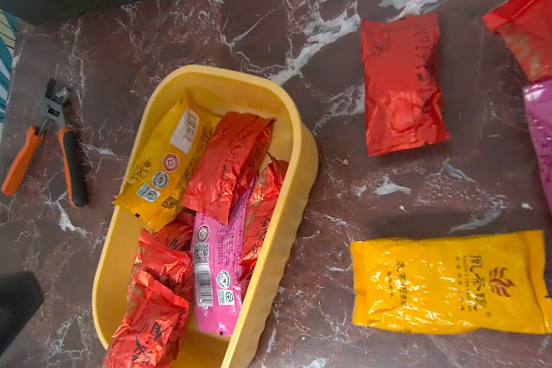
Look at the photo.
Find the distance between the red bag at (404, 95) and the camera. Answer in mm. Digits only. 234
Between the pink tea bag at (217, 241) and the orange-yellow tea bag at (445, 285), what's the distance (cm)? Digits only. 17.1
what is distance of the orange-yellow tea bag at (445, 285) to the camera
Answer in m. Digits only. 0.207
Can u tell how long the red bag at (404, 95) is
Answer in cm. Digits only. 9.2
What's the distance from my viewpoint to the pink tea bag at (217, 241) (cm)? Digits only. 28.8
